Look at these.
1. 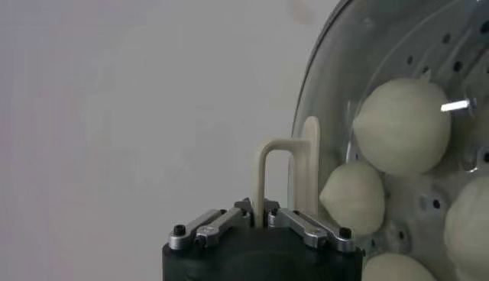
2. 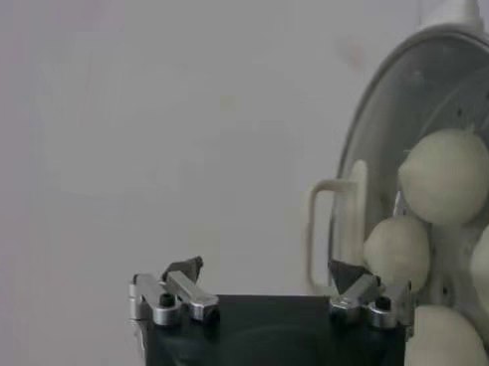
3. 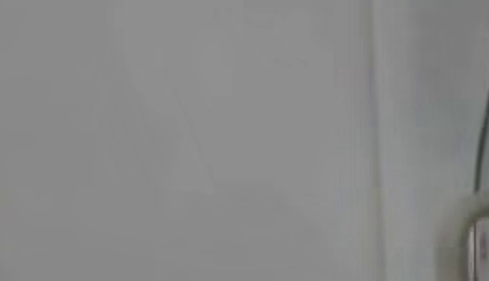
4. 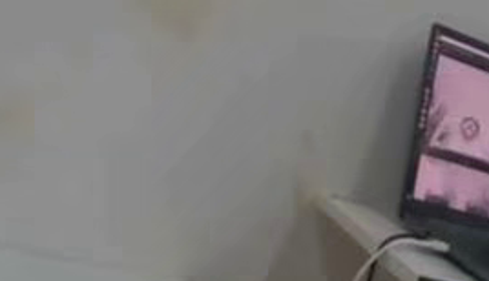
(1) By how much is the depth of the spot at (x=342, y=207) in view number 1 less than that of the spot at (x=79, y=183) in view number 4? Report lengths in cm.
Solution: 48.7cm
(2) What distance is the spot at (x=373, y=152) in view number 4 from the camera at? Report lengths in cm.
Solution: 82.2cm
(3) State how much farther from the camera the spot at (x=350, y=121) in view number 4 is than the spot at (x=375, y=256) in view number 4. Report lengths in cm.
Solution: 20.9cm
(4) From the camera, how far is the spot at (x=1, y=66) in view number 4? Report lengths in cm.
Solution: 67.1cm
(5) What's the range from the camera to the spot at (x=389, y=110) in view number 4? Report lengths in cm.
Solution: 81.7cm
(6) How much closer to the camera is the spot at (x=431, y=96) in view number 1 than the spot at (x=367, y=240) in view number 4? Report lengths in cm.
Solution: 46.9cm
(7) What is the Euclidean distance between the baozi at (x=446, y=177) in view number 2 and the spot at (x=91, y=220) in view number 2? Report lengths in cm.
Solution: 53.4cm
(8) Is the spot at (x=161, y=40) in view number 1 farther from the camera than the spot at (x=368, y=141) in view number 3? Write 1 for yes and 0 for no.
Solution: 0
